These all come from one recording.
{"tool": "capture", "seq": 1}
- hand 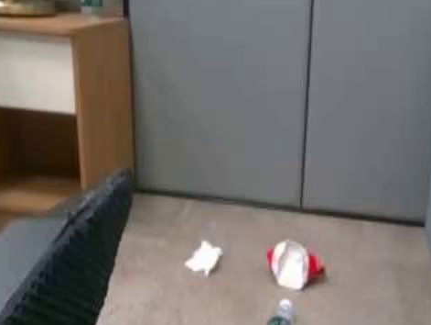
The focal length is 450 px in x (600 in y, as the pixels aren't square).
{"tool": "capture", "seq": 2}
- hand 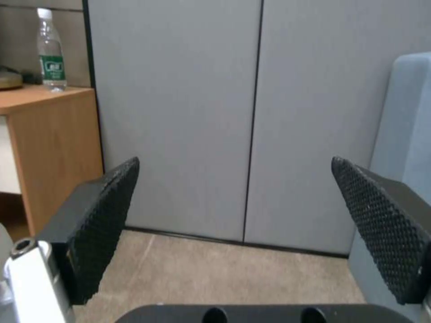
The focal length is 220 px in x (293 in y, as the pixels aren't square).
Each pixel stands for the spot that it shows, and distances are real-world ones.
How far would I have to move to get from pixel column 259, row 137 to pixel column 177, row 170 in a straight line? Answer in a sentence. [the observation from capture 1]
Pixel column 259, row 137 and pixel column 177, row 170 sit about 0.30 m from each other.
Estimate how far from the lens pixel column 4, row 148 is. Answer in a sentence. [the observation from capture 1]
The scene depth at pixel column 4, row 148 is 1.50 m.
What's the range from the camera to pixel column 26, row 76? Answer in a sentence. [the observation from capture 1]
Looking through the camera, pixel column 26, row 76 is about 1.19 m away.
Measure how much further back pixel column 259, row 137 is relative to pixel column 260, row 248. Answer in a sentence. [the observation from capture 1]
Subtracting the depth of pixel column 260, row 248 from that of pixel column 259, row 137 gives 0.23 m.
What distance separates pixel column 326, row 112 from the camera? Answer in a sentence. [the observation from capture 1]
Pixel column 326, row 112 lies at roughly 1.30 m from the camera.
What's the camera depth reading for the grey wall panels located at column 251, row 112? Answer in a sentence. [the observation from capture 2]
In camera coordinates, the grey wall panels located at column 251, row 112 have a depth of 0.68 m.
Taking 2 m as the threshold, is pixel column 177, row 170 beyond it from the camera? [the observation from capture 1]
no
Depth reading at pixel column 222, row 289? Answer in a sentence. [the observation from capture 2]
The depth of pixel column 222, row 289 is 0.65 m.
